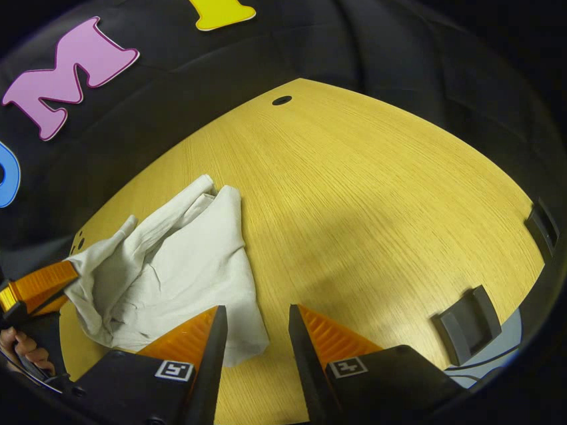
How much distance separates the camera from the wooden table at <392, 192>? Answer: 0.216 m
Find the depth of the trousers at <178, 273>. Answer: 0.246 m
I need to know: is the spot at pixel <262, 135> nearer the camera than the spot at pixel <240, 354> is? Answer: Nope
Calculate the distance from the trousers at <178, 273> to the wooden table at <392, 192>. Answer: 0.285 m
Say how far the spot at pixel <245, 228> is from the spot at pixel <262, 135>. Answer: 0.239 m
